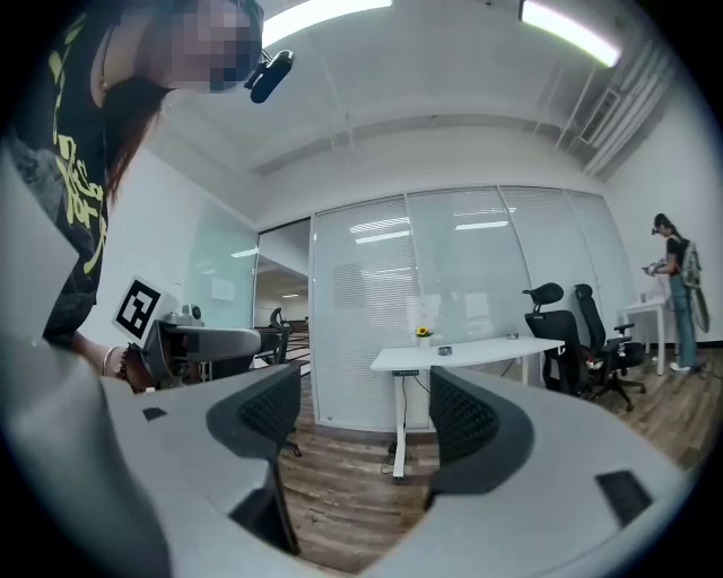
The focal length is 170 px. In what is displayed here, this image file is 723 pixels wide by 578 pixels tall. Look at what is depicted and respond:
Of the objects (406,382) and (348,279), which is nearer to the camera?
(406,382)

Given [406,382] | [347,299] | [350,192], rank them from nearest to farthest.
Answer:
1. [406,382]
2. [347,299]
3. [350,192]

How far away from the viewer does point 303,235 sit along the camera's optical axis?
78.14 inches

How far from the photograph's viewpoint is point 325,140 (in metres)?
1.992

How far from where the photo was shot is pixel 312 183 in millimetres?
2055

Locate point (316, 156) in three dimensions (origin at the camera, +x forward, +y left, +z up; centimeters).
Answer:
(217.0, 71.1, 195.5)

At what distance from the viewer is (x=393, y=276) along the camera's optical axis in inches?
61.91

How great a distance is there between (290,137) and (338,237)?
1611 millimetres

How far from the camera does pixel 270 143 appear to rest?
1770 mm

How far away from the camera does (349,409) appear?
1.399m

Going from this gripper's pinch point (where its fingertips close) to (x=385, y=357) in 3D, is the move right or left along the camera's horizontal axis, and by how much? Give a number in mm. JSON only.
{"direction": "right", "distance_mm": 155}

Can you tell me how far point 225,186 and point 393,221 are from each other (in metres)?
2.168

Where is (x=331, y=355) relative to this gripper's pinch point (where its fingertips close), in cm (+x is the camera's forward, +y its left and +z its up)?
(144.4, 30.2, -62.0)

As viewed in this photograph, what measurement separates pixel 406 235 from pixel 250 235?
78.33 inches

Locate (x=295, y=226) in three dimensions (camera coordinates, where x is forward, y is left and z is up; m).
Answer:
(2.038, 0.879, 0.758)

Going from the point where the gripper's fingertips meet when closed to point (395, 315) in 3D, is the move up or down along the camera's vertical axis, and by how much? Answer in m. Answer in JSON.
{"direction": "down", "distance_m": 0.220}

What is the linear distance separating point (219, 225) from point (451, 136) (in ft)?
10.195

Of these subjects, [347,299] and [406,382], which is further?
[347,299]

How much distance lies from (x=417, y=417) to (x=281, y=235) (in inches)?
99.79

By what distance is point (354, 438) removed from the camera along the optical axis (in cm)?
119.1

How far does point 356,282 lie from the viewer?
5.396ft

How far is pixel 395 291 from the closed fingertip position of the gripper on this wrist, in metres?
1.462

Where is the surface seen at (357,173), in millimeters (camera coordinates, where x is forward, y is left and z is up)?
(1905, 78, 1402)

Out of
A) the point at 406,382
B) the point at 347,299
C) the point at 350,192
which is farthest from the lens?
the point at 350,192

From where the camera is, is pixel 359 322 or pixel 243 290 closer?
pixel 359 322

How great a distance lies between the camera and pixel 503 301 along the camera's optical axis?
49.87 inches

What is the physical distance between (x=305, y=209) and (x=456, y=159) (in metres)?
1.968
